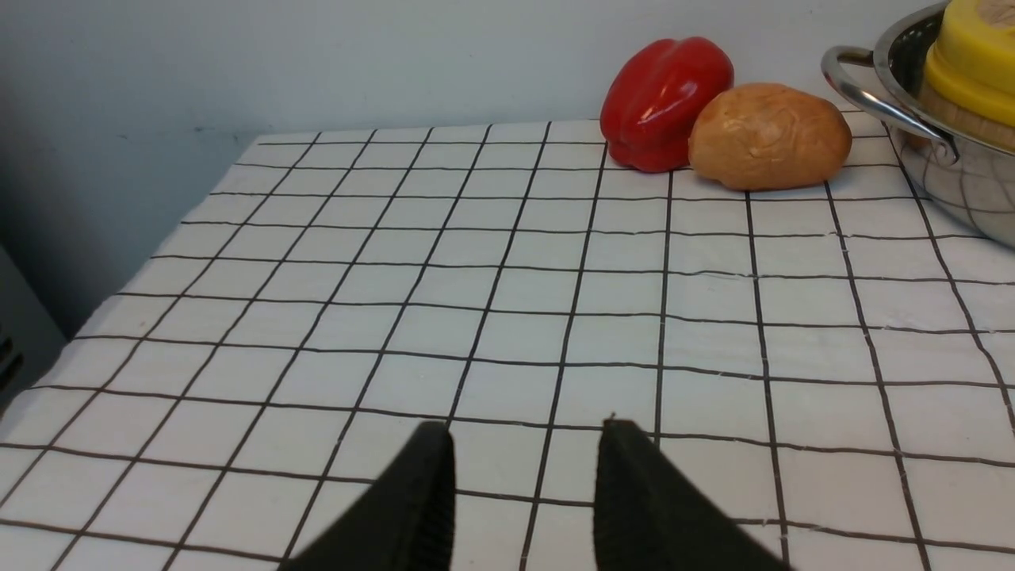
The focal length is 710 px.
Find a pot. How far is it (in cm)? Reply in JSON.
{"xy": [956, 167], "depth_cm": 35.6}
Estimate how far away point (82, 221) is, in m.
0.65
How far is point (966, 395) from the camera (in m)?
0.30
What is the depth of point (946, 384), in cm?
30.3
